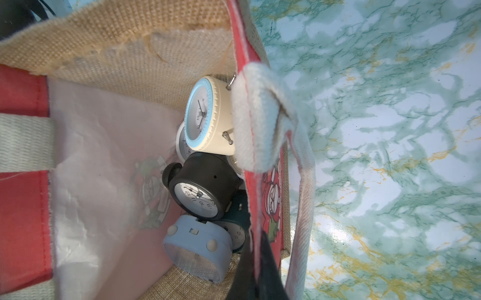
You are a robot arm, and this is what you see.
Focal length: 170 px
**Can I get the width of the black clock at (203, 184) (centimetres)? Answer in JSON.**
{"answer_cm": 9}

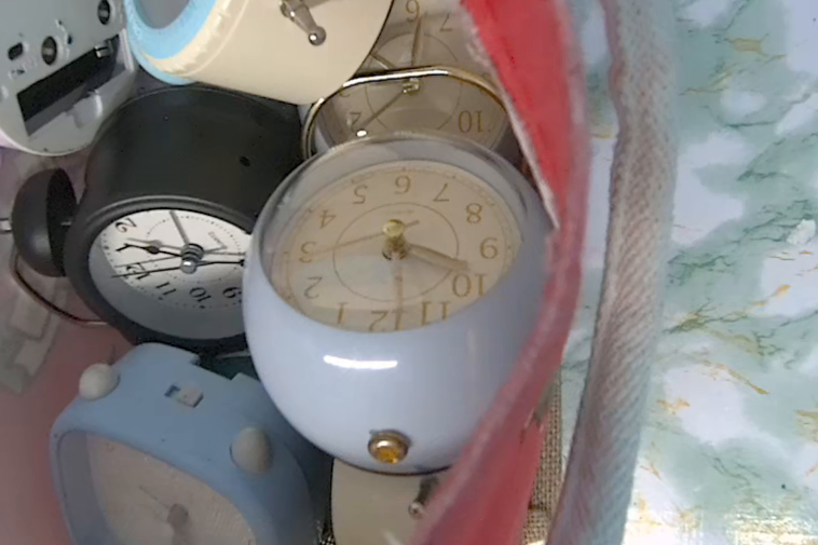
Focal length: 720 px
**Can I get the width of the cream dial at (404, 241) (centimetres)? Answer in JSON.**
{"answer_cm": 7}

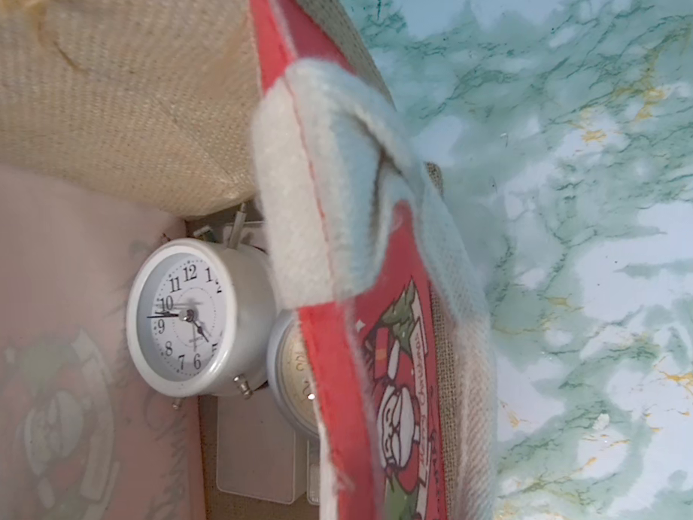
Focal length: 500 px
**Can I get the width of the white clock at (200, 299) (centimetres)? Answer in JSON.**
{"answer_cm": 8}

